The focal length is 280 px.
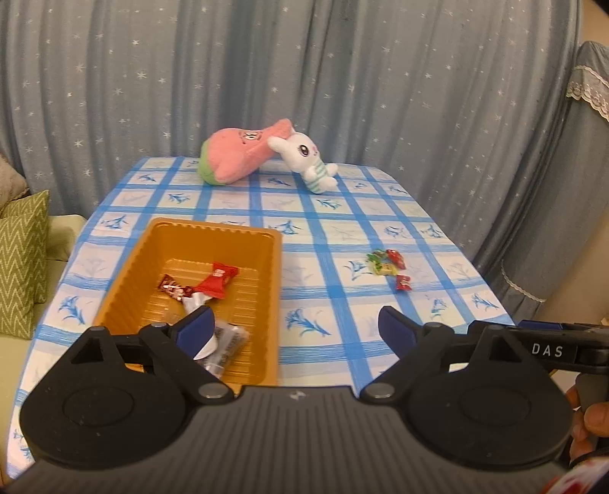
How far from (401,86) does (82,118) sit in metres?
1.082

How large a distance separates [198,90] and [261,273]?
62.9 centimetres

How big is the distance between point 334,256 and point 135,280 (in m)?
0.339

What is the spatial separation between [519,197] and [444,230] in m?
0.473

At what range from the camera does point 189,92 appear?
0.733 meters

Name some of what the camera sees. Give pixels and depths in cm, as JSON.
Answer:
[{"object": "white rabbit plush", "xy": [304, 160], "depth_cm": 63.2}, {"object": "orange tray", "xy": [168, 243], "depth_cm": 43.2}, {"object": "pink plush", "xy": [239, 156], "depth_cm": 62.0}]

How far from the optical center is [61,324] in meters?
0.292

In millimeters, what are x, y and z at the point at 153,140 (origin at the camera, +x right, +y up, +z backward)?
(-460, 324, -793)

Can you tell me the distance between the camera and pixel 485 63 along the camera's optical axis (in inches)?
30.49

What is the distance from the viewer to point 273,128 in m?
0.638

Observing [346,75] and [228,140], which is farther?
[346,75]

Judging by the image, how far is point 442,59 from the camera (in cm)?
73.8

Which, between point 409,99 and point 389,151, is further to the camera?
point 389,151

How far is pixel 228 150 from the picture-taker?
0.614 metres

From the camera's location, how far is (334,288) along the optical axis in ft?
1.483

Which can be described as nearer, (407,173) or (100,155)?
(100,155)

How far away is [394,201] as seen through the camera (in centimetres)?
73.6

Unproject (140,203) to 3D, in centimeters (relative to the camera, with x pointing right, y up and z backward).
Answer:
(-35.1, 8.4, -56.6)
